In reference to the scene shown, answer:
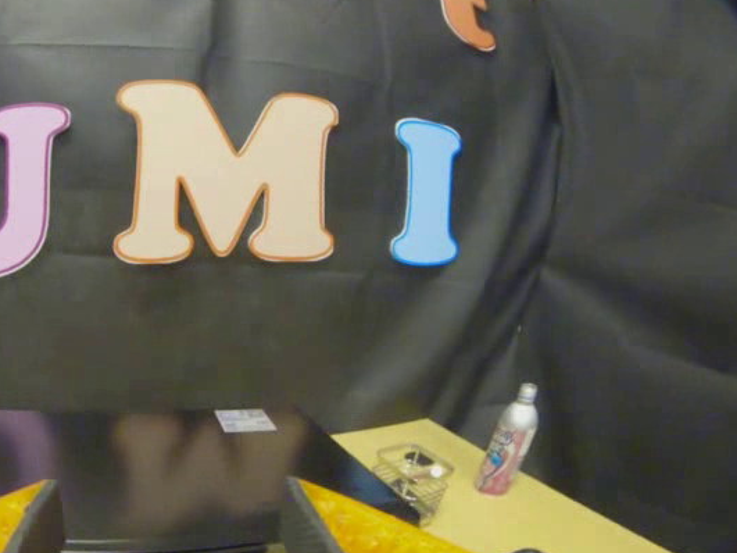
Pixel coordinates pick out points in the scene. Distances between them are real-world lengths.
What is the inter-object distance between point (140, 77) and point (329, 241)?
433 mm

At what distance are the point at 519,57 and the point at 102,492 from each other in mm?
1308

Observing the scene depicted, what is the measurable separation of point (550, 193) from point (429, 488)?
846 millimetres

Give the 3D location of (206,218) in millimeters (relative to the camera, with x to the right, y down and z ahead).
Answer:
(-240, -103, 652)

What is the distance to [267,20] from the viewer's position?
68.0cm

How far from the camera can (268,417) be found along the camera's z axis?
0.399 metres

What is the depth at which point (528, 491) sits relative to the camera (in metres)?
0.654

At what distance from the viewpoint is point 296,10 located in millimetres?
708

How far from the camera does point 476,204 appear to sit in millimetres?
948

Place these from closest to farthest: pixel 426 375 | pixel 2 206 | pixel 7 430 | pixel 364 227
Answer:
pixel 7 430
pixel 2 206
pixel 364 227
pixel 426 375

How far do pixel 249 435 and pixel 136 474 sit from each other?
115 millimetres

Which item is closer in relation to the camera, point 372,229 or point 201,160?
point 201,160

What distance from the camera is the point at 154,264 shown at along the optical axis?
2.039 ft

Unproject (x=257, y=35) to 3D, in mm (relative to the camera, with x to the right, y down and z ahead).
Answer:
(-143, -478, 672)

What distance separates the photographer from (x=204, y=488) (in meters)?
0.255

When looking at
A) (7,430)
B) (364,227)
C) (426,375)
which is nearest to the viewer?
(7,430)

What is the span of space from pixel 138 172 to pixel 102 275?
0.187 metres

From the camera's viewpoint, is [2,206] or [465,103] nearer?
[2,206]

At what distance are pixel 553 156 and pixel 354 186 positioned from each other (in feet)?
2.037

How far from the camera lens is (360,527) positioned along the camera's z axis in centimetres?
10.7

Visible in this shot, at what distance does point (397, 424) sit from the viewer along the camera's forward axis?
2.955 feet

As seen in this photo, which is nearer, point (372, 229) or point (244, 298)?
point (244, 298)

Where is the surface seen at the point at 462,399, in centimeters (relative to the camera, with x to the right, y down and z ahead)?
(23.9, 31.2, 102.5)
